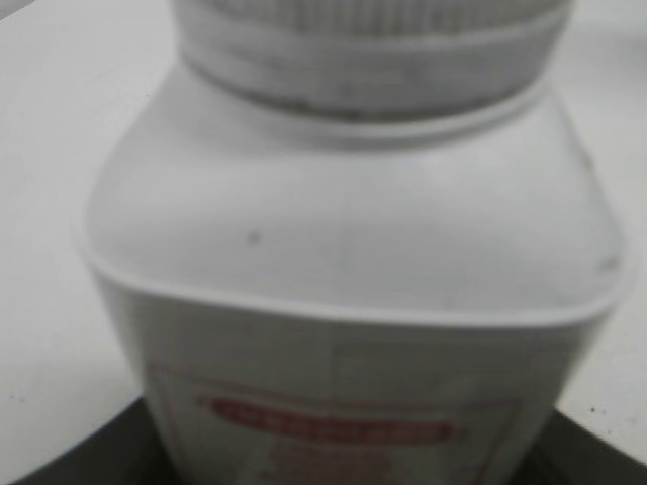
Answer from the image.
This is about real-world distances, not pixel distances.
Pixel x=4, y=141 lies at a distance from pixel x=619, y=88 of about 366 mm.
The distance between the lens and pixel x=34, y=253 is 218 mm.
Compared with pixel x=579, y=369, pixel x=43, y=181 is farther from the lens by 87 mm.
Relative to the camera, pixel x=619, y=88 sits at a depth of 310 mm.
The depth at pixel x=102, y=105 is 313 mm.
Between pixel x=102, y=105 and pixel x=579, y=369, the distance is 294 mm.
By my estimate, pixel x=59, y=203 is 243 mm from the camera.
